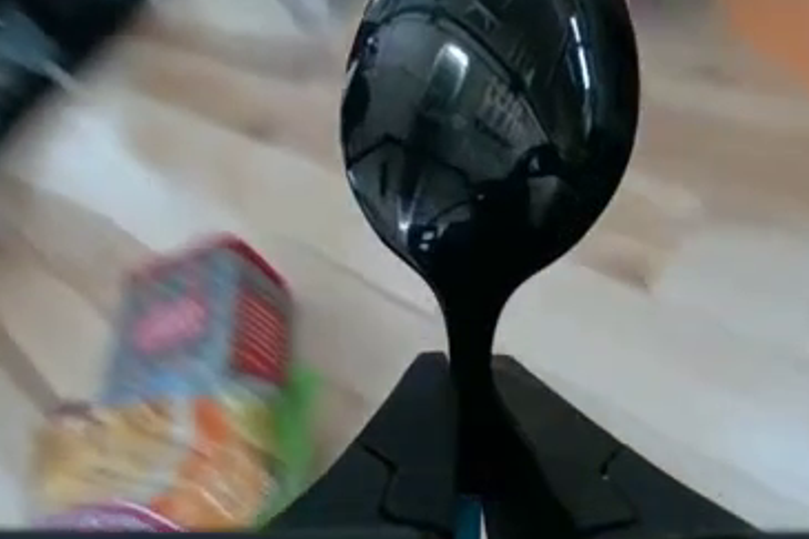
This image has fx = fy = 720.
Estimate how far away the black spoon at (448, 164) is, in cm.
10.4
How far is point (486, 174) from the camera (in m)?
0.10
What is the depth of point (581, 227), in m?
0.10
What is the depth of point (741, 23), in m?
0.30
